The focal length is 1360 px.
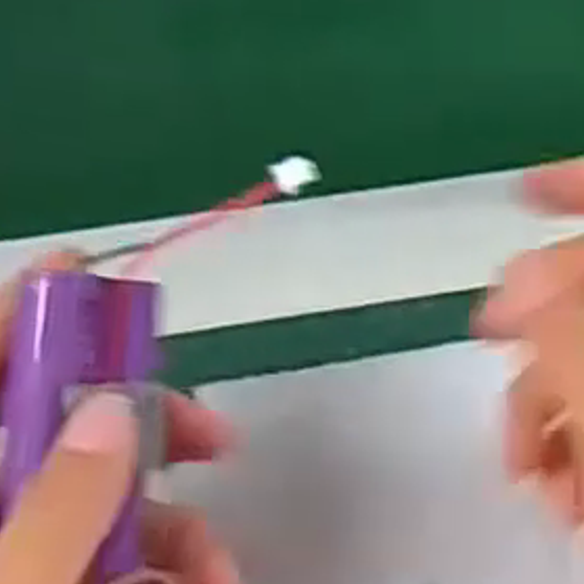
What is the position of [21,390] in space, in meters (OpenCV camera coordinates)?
(-0.058, 0.021, 0.301)

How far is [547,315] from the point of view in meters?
0.300

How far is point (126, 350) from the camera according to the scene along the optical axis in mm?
314

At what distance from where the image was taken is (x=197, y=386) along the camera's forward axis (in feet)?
1.250

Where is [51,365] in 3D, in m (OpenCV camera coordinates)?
(-0.051, 0.015, 0.300)

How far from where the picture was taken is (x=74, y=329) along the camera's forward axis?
304 mm

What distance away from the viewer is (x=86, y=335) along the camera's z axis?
12.00 inches

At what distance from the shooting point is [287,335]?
1.288 ft

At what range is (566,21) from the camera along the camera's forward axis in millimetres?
870

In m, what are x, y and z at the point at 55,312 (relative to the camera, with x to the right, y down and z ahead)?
(-0.051, 0.004, 0.302)

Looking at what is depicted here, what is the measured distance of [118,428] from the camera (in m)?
0.292

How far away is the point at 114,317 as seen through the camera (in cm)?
31.0

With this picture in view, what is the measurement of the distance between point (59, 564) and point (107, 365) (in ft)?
0.163
